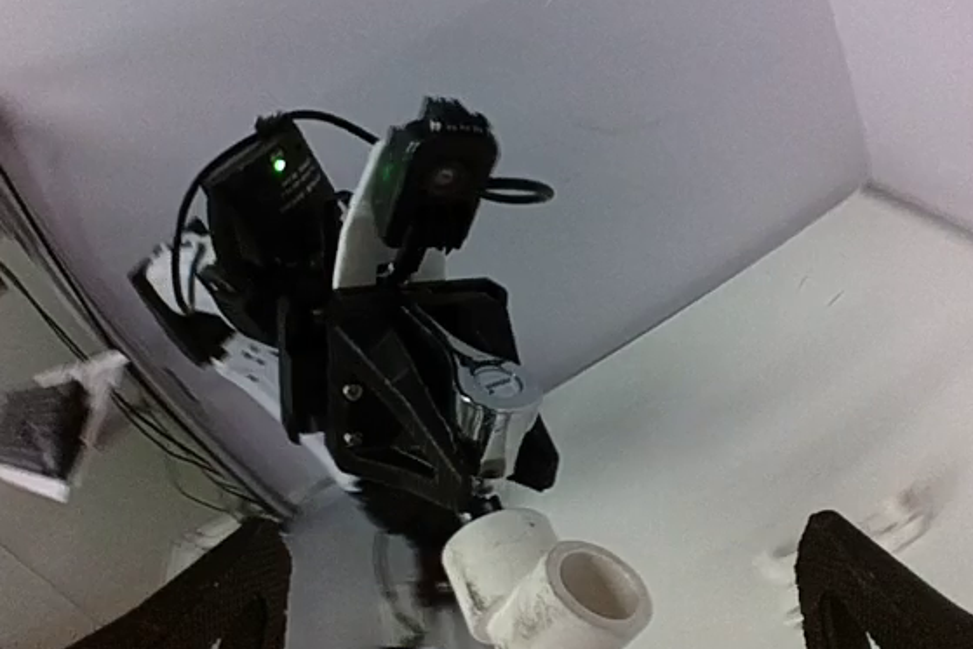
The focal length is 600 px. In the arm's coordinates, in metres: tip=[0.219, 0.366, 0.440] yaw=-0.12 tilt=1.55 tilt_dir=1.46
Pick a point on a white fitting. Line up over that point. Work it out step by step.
White fitting: pixel (550, 602)
Where the gripper would land: below the image
Error right in the image: about -0.020 m
Error up in the image: about 0.021 m
Image right, in the arm's axes = (cos(yaw), sin(yaw)) = (cos(-0.12), sin(-0.12)) = (0.993, -0.120)
Image up, in the arm's axes = (-sin(yaw), cos(yaw)) = (0.120, 0.993)
Move = error right * image right + error up * image up = -0.020 * (0.993, -0.120) + 0.021 * (0.120, 0.993) = (-0.017, 0.023) m
New position = tip + move = (0.219, 0.366) + (-0.017, 0.023) = (0.202, 0.389) m
Length of the move = sqrt((-0.017)^2 + 0.023^2) = 0.029 m
Lined up before the move (within 0.02 m)? 0.029 >= 0.02, so no
